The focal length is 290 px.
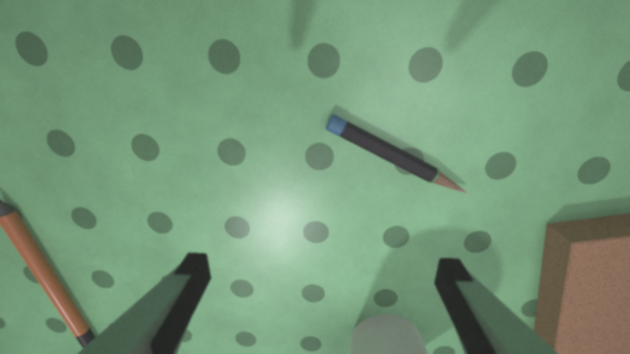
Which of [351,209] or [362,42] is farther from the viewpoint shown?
[351,209]

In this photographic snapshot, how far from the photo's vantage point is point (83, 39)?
0.524 ft

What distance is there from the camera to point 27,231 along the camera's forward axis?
0.681ft

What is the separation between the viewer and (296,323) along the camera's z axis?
0.233 m

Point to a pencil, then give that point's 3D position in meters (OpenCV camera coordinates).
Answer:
(389, 152), at (0.043, -0.014, 0.166)

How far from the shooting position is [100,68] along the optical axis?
16.5cm

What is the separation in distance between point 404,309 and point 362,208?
0.309 feet

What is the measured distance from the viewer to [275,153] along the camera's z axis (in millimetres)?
179

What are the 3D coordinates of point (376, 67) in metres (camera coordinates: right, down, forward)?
(0.034, -0.060, 0.157)

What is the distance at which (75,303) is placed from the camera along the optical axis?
237 mm

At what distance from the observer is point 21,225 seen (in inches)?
8.03

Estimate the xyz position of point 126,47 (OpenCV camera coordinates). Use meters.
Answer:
(-0.105, -0.072, 0.160)

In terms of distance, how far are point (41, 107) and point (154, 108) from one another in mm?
70

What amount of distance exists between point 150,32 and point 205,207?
108 mm

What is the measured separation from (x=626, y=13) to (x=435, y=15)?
93 millimetres

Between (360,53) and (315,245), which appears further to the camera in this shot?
(315,245)

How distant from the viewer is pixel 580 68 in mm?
153

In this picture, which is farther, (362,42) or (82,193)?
(82,193)

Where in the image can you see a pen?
(44, 273)
